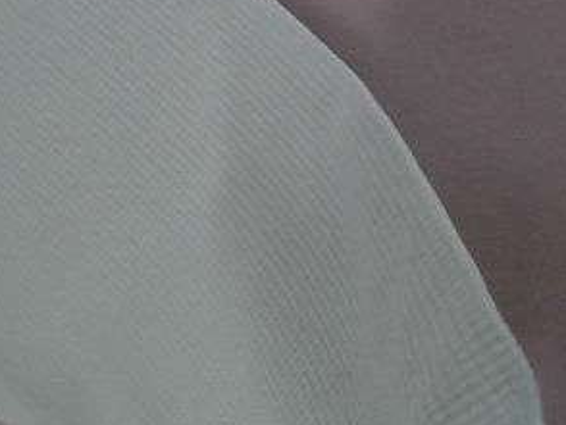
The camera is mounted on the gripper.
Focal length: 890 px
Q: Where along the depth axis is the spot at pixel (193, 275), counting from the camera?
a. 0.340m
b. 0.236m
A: b.
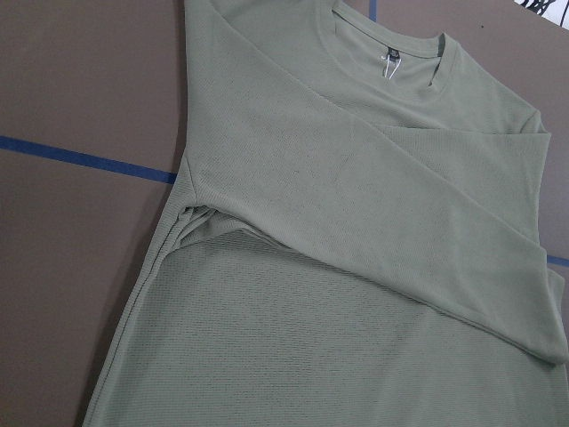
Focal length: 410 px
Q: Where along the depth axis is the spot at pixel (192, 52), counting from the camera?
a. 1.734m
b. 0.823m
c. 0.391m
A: c.
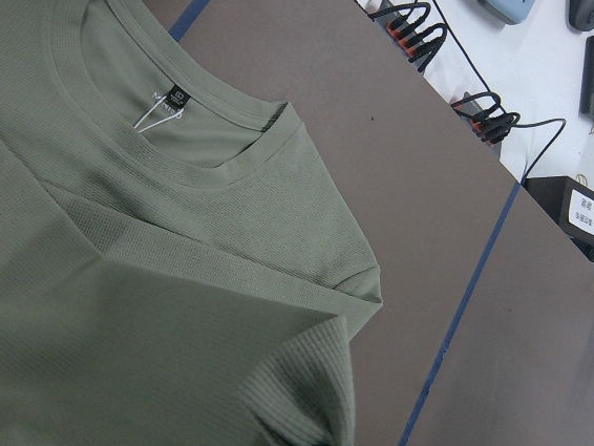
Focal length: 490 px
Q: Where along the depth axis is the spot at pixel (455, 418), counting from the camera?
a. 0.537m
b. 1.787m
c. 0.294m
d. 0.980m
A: a.
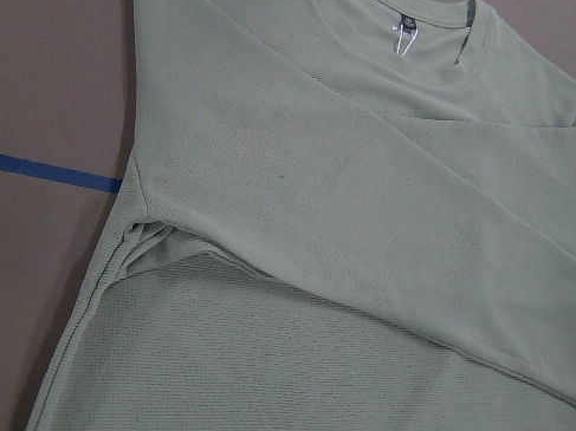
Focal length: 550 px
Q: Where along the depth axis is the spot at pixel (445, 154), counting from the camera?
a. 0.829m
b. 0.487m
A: b.
